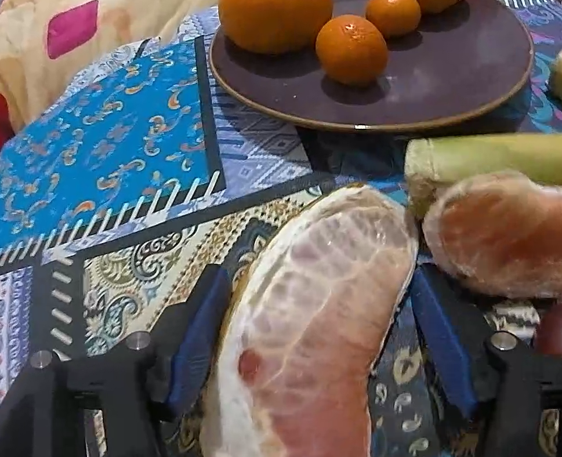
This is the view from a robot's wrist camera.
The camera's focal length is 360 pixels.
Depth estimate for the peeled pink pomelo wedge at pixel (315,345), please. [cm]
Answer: Around 9.0 centimetres
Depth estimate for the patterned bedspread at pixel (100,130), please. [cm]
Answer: Around 20.3 centimetres
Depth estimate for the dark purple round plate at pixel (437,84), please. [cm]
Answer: Around 16.2 centimetres
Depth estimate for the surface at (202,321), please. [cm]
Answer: Around 9.4 centimetres
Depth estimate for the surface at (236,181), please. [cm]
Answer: Around 16.1 centimetres
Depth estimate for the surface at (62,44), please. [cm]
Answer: Around 37.9 centimetres
